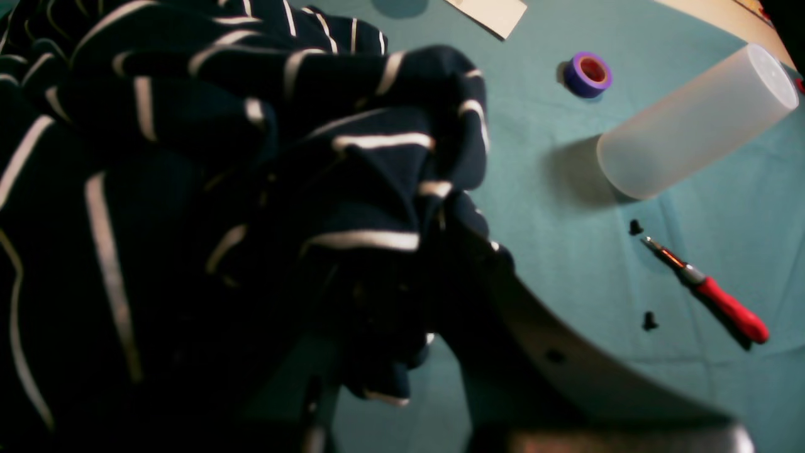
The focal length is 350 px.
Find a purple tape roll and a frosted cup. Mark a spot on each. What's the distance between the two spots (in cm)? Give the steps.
Purple tape roll: at (587, 71), depth ≈ 38.3 cm
Frosted cup: at (692, 126), depth ≈ 27.7 cm
Gap in the image plane ≈ 9.7 cm
Depth gap = 38.3 − 27.7 = 10.6 cm
Distance = √(gap in the image plane² + depth gap²) = √(9.7² + 10.6²) = 14.4 cm
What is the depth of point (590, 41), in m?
0.418
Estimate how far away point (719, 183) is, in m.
0.401
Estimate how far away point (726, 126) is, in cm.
26.2
